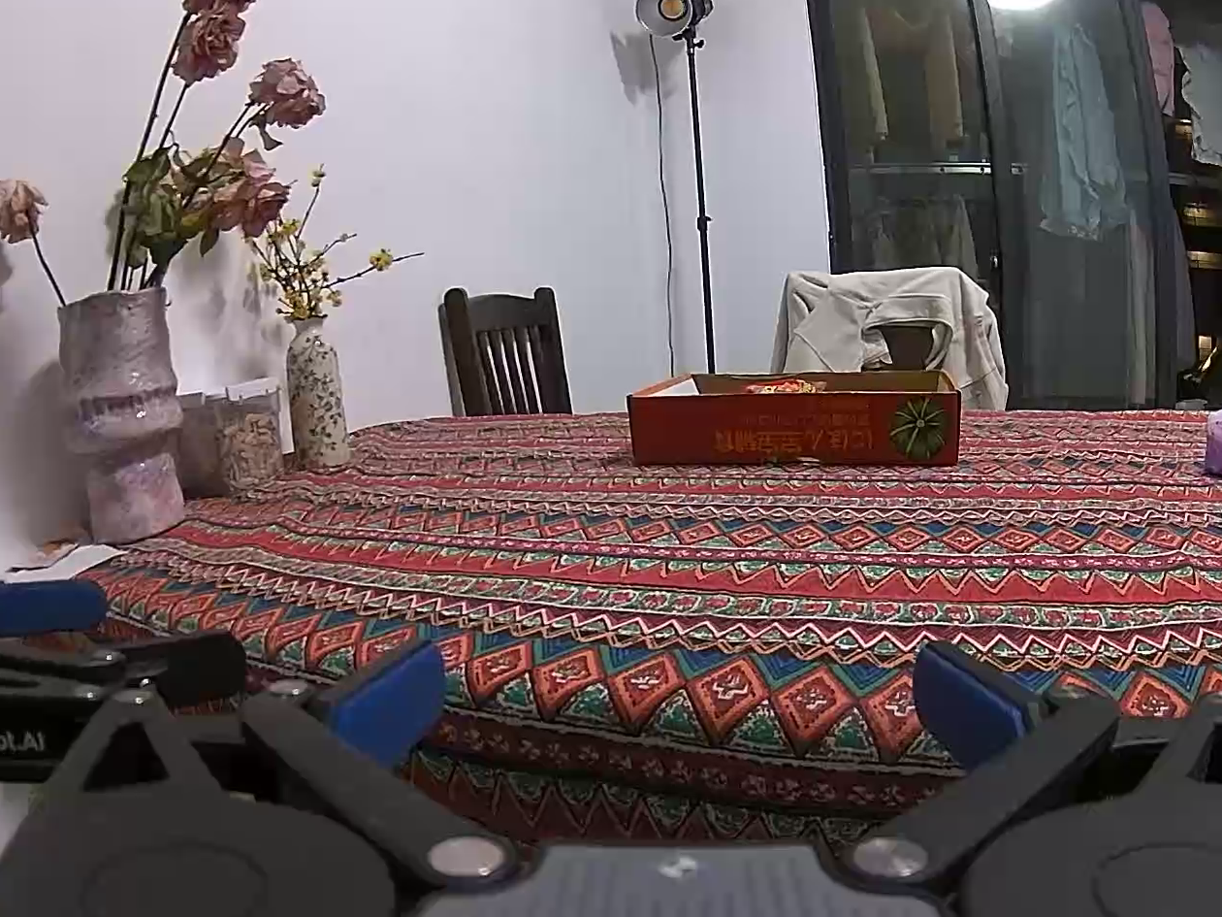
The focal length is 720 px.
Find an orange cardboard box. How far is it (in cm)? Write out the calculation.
Position in the image: (871, 416)
Edge pixels: (628, 418), (959, 418)
Span in pixels = 959 - 628 = 331 px
Actual span ≈ 31.8 cm
Depth = focal length * actual span / span in pixels = 720 * 31.8 / 331 = 69.2 cm
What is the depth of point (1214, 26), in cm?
187.3
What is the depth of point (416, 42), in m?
1.096
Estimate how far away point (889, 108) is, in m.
2.124
